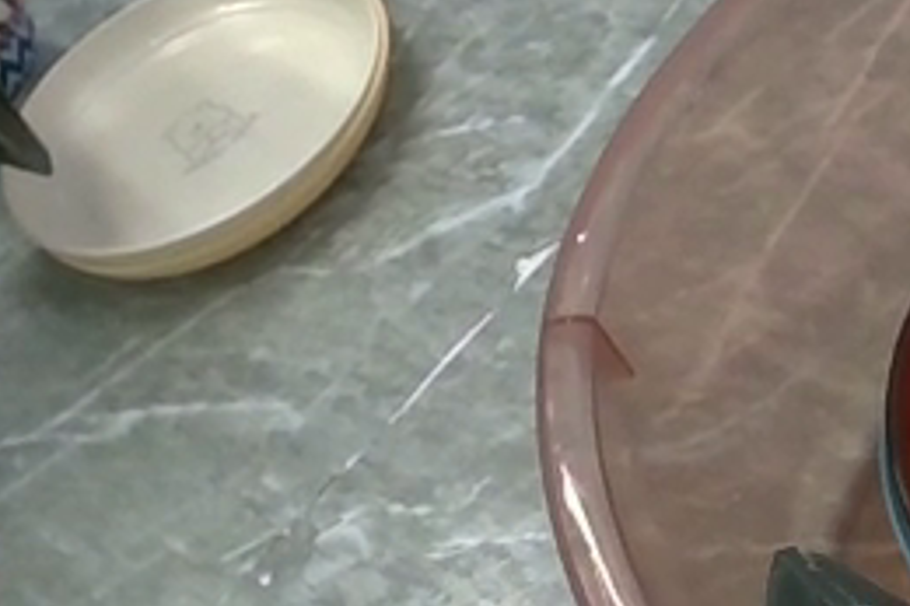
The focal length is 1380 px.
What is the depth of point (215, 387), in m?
0.587
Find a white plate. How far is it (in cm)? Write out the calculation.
Pixel: (215, 103)
Edges: (29, 233), (379, 0)
Span in the image = sqrt((379 - 29)^2 + (233 - 0)^2) = 420 px
Real span: about 19.8 cm
Depth = focal length * real span / span in the image = 1380 * 19.8 / 420 = 65.1 cm
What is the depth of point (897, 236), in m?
0.454
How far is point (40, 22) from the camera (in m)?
0.824
